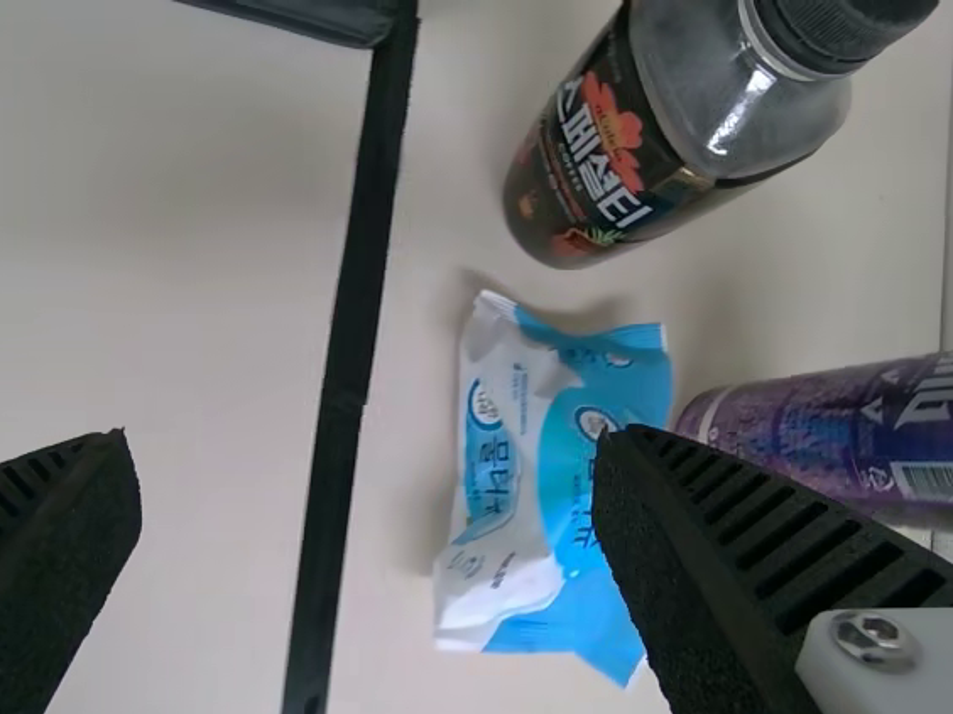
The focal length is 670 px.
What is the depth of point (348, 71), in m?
0.29
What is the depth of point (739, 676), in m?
0.07
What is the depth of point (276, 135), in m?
0.28
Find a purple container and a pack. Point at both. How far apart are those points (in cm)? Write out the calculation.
Purple container: pixel (835, 431), depth ~ 22.2 cm
Pack: pixel (556, 490), depth ~ 23.0 cm
Difference across the image ~ 9.5 cm
Depth difference = 23.0 - 22.2 = 0.8 cm
Total distance = sqrt(difference across the image**2 + depth difference**2) = sqrt(9.5**2 + 0.8**2) = 9.5 cm
